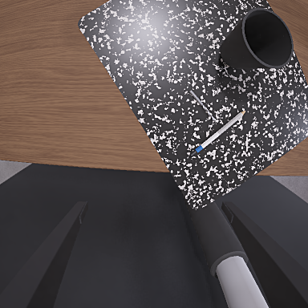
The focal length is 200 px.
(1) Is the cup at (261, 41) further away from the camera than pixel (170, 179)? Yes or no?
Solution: no
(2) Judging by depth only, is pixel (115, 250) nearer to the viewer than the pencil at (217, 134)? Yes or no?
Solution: no
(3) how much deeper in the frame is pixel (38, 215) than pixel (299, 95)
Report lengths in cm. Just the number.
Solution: 33.8
